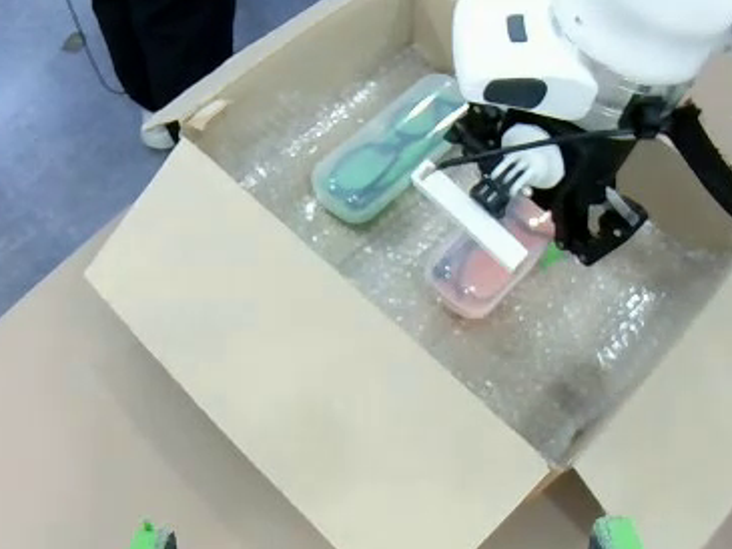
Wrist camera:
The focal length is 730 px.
The range from the camera to pixel (223, 319) is 48 centimetres.
The range from the camera to pixel (331, 277) is 46 centimetres.
The range from the camera to pixel (33, 239) is 165 centimetres.
